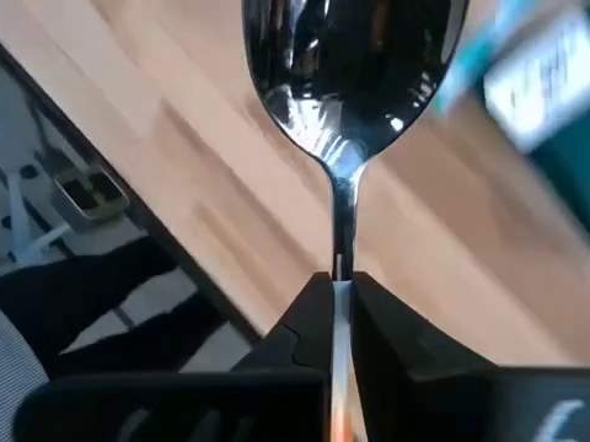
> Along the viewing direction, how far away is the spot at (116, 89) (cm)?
33
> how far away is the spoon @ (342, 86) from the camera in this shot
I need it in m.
0.09
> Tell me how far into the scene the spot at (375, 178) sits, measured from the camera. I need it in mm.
255
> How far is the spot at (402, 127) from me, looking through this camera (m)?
0.09
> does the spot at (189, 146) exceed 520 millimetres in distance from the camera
No.
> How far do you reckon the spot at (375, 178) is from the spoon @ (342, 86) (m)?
0.17
